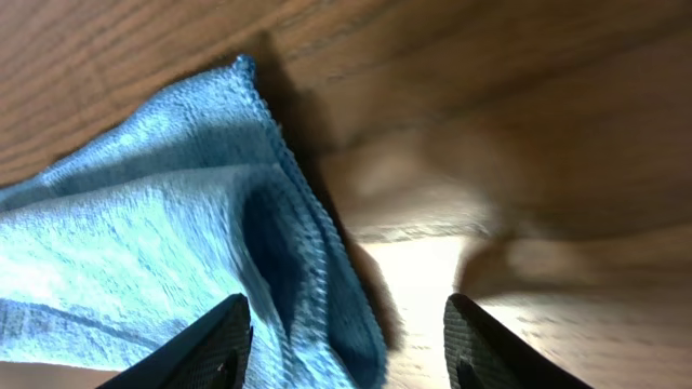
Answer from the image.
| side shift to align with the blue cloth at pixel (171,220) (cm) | left by 5.3 |
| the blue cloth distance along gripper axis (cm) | 2.2 |
